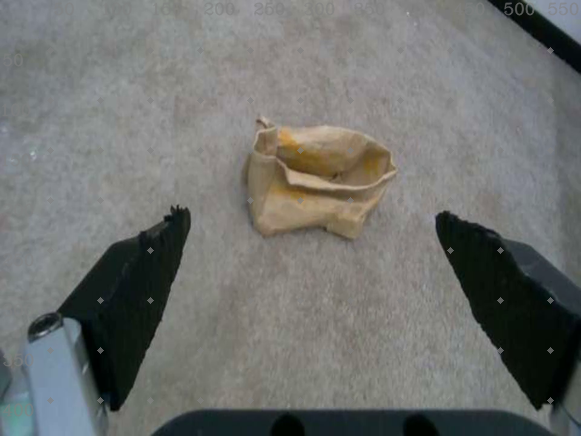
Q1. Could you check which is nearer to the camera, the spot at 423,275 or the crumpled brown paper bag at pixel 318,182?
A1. the crumpled brown paper bag at pixel 318,182

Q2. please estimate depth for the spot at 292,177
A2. about 30.3 cm

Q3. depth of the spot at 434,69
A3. about 63.5 cm

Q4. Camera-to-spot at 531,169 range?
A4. about 57.6 cm

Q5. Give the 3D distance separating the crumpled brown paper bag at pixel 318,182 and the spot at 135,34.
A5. about 29.5 cm

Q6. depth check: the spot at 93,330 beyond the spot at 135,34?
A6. no

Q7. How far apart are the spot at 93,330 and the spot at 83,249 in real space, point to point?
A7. about 23.7 cm

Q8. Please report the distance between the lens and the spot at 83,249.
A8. about 25.9 cm

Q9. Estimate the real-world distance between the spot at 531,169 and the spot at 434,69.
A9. about 24.3 cm

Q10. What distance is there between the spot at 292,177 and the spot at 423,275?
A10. about 19.6 cm

